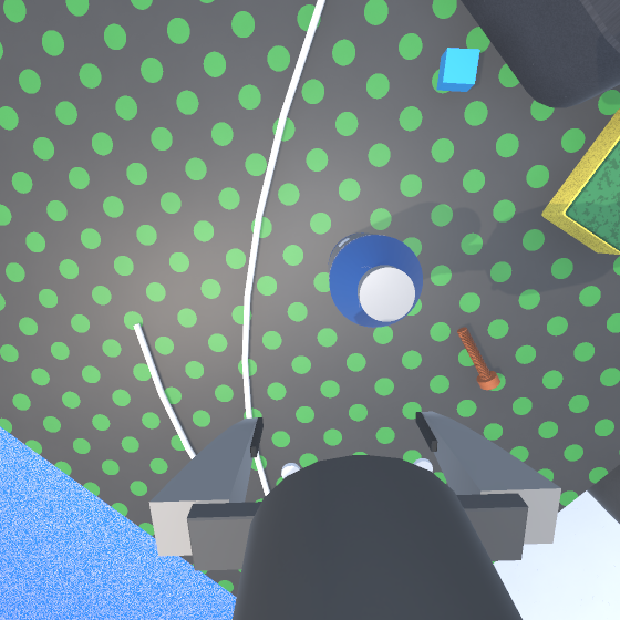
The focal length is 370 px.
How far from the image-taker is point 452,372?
36.4 centimetres

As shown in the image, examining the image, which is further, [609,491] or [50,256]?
[609,491]

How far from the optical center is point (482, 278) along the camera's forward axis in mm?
342

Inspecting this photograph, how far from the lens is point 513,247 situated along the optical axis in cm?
33.5

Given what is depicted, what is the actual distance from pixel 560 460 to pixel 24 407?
568 mm

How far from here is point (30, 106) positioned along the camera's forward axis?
325 millimetres

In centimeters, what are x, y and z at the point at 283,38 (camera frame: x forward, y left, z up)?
(30.5, 2.2, 22.6)

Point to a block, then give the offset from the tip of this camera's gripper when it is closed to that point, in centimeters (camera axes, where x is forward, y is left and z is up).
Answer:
(457, 70), offset (13.0, -10.4, 23.7)

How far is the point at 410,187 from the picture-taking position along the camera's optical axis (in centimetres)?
32.7

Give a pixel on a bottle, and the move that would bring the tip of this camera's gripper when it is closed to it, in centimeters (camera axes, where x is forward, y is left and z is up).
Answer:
[379, 283], offset (3.8, -2.5, 6.2)

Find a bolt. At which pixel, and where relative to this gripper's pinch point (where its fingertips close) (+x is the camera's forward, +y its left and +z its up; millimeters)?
[485,374], offset (189, -154, -14)

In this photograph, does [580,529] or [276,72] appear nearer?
[276,72]

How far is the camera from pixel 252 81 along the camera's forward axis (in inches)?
12.33

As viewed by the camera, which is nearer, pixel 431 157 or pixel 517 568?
pixel 431 157

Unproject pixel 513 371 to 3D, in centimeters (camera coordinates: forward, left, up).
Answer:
(36.1, -20.0, -6.1)

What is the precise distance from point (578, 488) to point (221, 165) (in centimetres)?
48.6

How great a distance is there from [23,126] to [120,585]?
163.1cm

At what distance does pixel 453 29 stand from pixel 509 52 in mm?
49

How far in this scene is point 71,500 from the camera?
4.210 feet

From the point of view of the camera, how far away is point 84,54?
0.31m
